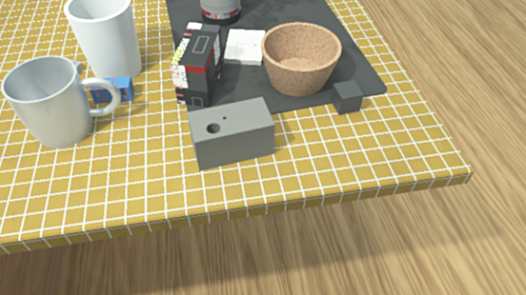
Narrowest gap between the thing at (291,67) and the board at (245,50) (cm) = 1.7
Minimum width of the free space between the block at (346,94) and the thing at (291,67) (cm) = 1.4
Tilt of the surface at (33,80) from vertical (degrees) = 1
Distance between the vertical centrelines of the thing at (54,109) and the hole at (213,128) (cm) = 20.8
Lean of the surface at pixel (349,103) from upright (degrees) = 0
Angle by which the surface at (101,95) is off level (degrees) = 90
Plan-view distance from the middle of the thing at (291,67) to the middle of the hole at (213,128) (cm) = 17.9
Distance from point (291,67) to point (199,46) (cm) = 14.3
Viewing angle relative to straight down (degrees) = 39
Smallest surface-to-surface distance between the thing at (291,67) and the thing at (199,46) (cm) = 5.7
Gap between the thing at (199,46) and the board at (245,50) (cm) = 0.6
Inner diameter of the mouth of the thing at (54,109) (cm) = 7.8
